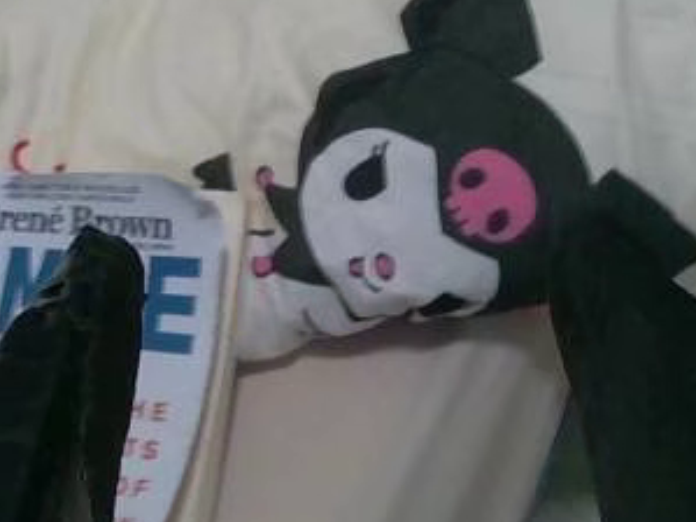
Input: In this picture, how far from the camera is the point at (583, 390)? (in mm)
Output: Approximately 102 millimetres.
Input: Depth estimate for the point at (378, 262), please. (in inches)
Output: Approximately 16.0 inches.
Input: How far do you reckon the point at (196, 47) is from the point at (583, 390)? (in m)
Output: Approximately 0.378 metres.
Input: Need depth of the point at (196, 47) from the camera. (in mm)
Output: Approximately 449 millimetres.
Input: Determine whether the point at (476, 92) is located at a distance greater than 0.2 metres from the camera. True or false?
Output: True.
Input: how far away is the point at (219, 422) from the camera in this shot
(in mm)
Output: Approximately 402 millimetres.
